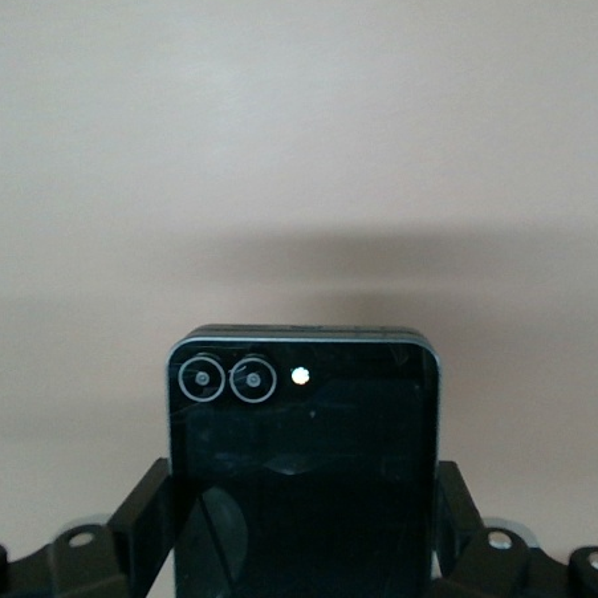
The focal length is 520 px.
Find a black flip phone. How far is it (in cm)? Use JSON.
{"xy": [302, 426], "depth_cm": 13.9}
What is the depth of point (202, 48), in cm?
27.6
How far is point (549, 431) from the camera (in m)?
0.34
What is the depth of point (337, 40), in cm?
27.7
